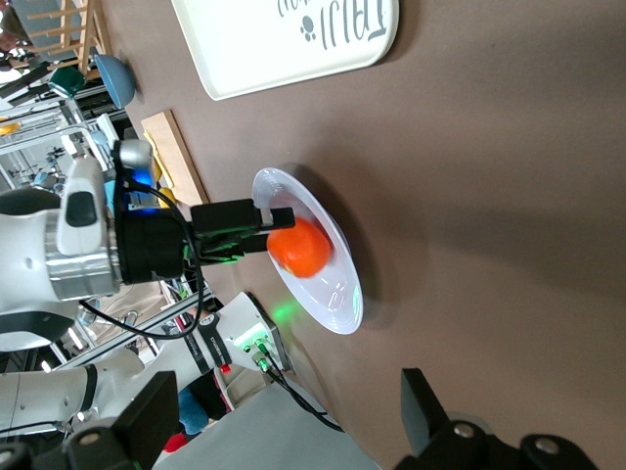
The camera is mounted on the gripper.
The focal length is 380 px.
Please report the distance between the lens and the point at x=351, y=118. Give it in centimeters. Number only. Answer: 32.1
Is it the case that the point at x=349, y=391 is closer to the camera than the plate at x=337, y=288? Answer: No.
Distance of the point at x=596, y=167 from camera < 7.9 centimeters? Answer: No.
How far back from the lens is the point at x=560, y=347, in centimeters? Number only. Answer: 24.6
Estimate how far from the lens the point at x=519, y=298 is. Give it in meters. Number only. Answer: 0.256
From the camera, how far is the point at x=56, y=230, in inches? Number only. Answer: 12.3
